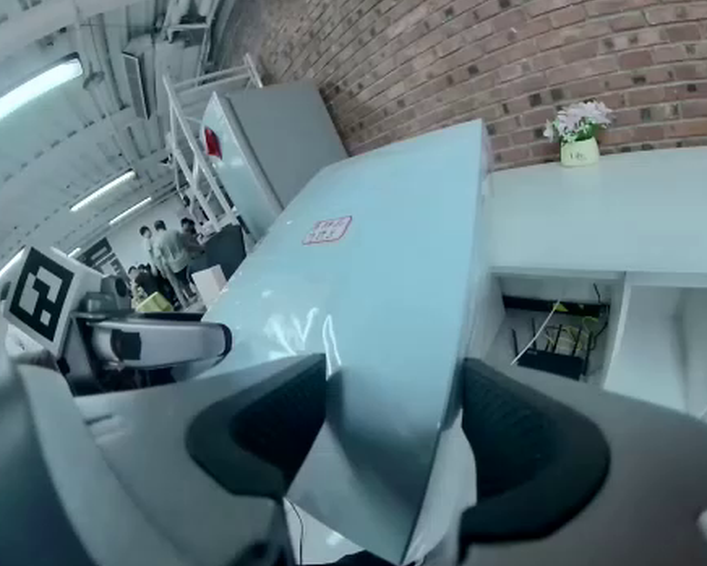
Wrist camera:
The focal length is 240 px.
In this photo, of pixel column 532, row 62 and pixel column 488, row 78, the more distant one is pixel column 488, row 78.
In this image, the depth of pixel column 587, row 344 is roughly 69.2 centimetres.
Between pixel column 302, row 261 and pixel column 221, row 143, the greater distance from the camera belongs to pixel column 221, row 143.
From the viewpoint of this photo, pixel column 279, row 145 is 100.0 centimetres away.
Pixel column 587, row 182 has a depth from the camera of 41.4 centimetres.
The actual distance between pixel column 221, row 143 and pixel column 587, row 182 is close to 141.7 centimetres.
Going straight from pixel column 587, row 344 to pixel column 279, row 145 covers 155.7 centimetres.
